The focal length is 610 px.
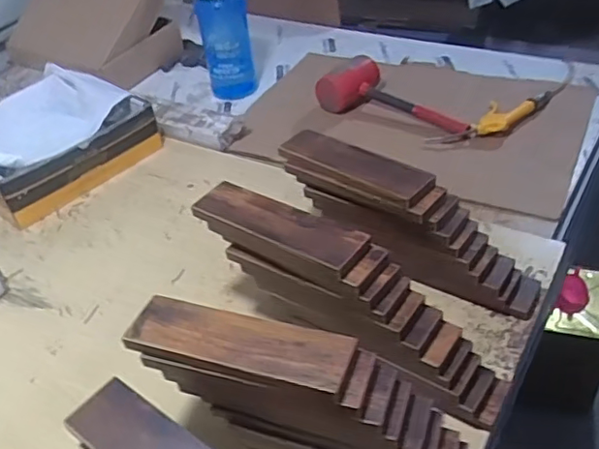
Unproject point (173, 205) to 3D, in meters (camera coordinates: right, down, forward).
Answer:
(-0.216, -0.032, 1.042)

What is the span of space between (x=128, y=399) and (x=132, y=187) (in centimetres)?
60.0

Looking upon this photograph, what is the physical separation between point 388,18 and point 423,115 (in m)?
1.334

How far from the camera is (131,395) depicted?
560 millimetres

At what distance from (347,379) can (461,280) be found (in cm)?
30.2

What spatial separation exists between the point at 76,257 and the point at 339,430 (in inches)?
23.14

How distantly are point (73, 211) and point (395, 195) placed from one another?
1.977 ft

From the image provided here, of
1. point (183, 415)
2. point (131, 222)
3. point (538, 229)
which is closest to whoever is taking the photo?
point (183, 415)

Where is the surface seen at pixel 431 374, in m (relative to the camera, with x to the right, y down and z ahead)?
(0.140, 0.158, 0.644)

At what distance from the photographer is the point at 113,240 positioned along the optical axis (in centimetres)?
98.3

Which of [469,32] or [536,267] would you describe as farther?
[469,32]

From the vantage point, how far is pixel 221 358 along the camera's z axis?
0.550 meters

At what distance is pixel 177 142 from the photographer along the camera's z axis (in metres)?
1.200

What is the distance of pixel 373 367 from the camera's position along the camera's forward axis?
54.2 cm

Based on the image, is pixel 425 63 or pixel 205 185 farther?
pixel 425 63

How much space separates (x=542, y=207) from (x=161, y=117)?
741 mm

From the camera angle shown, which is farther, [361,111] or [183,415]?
[361,111]

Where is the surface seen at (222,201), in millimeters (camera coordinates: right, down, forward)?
(-93, -28, 736)

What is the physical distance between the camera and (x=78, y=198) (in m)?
1.074

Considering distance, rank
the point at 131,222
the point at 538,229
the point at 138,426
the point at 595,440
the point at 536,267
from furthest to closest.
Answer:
the point at 595,440, the point at 131,222, the point at 538,229, the point at 536,267, the point at 138,426

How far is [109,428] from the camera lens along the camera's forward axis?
0.537 meters

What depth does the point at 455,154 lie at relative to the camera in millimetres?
1073

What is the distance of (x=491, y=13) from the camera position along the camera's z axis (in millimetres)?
2057
